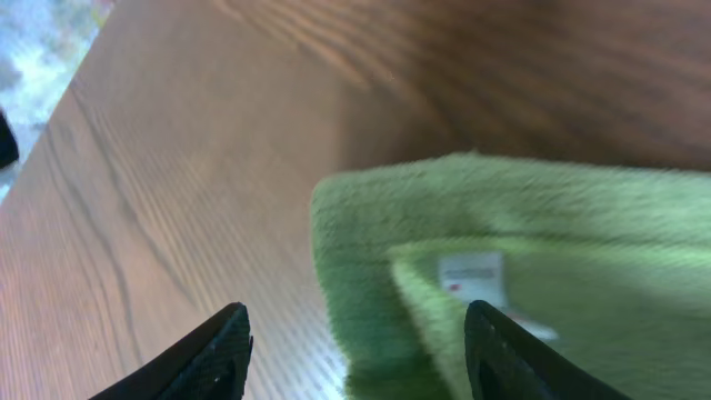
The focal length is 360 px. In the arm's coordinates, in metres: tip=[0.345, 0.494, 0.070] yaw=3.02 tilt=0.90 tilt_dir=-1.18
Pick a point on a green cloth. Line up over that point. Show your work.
Green cloth: pixel (598, 231)
Where the gripper would land: (422, 327)
Error right in the picture ≈ 0.061 m
Error up in the picture ≈ 0.031 m
Picture right, in the arm's axes = (cos(yaw), sin(yaw)) = (cos(3.02), sin(3.02)) = (-0.993, 0.121)
Picture up, in the arm's axes = (-sin(yaw), cos(yaw)) = (-0.121, -0.993)
Move = error right × picture right + error up × picture up = 0.061 × (-0.993, 0.121) + 0.031 × (-0.121, -0.993) = (-0.064, -0.023) m
Goal = tip + move = (0.345, 0.494) + (-0.064, -0.023) = (0.281, 0.471) m
Length of the move = √((-0.064)² + (-0.023)²) = 0.068 m
Lined up before the move (within 0.02 m)? 0.068 ≥ 0.02, so no
